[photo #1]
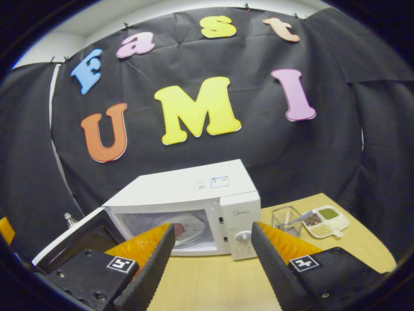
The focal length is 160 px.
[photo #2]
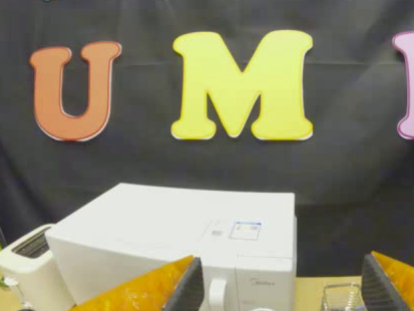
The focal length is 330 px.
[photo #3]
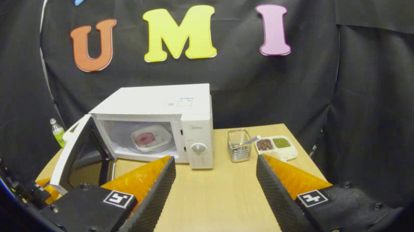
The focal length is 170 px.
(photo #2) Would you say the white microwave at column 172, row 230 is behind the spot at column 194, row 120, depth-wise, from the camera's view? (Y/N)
N
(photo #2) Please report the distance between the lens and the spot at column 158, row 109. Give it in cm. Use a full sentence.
Relative to the camera, the spot at column 158, row 109 sits at a depth of 74.9 centimeters.
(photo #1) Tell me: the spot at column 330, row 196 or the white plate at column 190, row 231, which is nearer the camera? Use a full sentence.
Between the spot at column 330, row 196 and the white plate at column 190, row 231, the lens is nearest to the white plate at column 190, row 231.
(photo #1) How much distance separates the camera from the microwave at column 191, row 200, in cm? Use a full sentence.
The depth at the microwave at column 191, row 200 is 31.7 centimeters.
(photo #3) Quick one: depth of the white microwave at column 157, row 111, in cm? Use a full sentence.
The white microwave at column 157, row 111 appears at a camera distance of 46.7 centimeters.
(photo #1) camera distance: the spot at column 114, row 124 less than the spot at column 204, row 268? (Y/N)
N
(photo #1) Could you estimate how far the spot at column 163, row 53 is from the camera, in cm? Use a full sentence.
The spot at column 163, row 53 has a depth from the camera of 56.6 centimeters.
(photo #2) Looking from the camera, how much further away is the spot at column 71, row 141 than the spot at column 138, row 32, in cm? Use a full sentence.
Taking the spot at column 138, row 32 as the reference, the spot at column 71, row 141 is farther away by 10.9 centimeters.
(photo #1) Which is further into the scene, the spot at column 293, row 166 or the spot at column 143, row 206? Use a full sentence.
Between the spot at column 143, row 206 and the spot at column 293, row 166, the one that lies farther from the camera is the spot at column 293, row 166.
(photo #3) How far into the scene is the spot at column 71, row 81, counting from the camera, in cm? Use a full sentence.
Measured from the camera, the spot at column 71, row 81 is 67.7 centimeters away.
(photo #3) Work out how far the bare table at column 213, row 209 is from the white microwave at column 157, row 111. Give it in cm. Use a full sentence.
Going straight from the bare table at column 213, row 209 to the white microwave at column 157, row 111 covers 36.5 centimeters.
